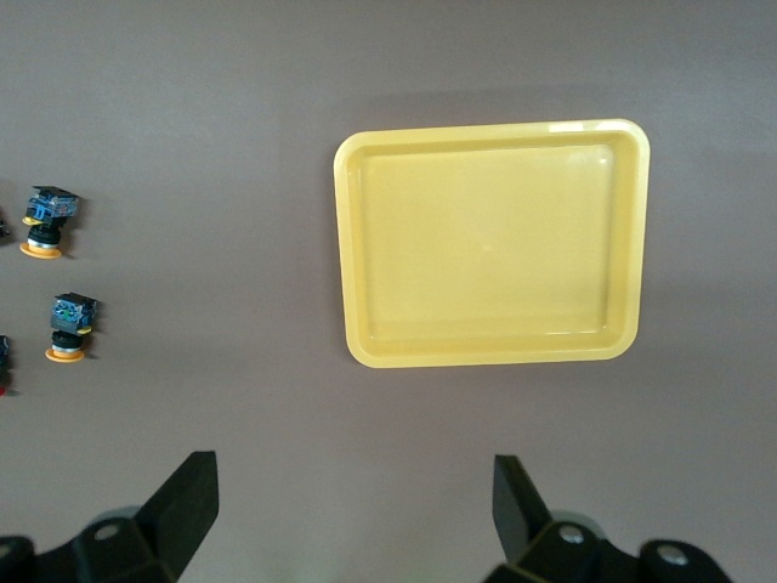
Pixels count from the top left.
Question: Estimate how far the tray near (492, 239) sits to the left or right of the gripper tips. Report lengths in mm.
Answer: 130 to the right

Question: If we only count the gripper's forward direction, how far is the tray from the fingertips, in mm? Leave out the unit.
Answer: 386

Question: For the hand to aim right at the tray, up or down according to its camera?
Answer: up

